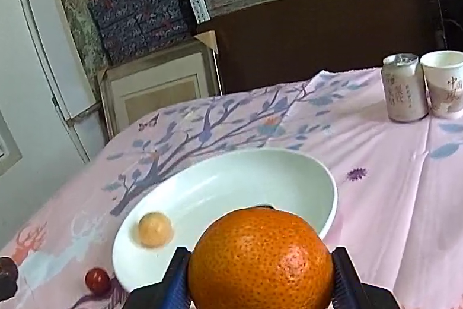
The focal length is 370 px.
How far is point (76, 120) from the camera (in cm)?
158.1
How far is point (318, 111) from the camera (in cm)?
63.0
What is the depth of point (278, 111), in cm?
67.8
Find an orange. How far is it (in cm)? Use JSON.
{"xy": [258, 267], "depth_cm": 9.5}
